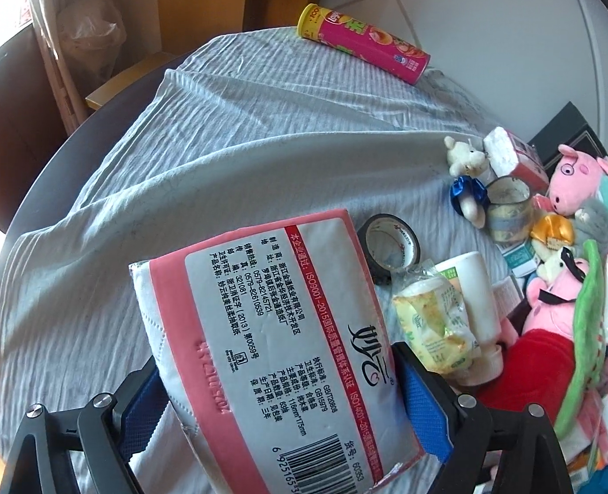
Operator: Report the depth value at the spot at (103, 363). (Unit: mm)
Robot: The camera sees the spot at (103, 363) at a depth of 143 mm.
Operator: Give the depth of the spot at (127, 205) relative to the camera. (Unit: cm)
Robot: The spot at (127, 205) appears at a camera distance of 17 cm.
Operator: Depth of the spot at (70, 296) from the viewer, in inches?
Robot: The distance from the camera to the spot at (70, 296) is 6 in.
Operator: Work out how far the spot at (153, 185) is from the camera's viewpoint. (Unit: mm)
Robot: The spot at (153, 185) is at a depth of 177 mm.
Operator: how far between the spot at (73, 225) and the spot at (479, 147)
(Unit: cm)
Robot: The distance from the spot at (73, 225) to the spot at (479, 147) is 51 cm.
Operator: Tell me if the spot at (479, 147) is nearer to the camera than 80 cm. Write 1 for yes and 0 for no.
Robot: 1
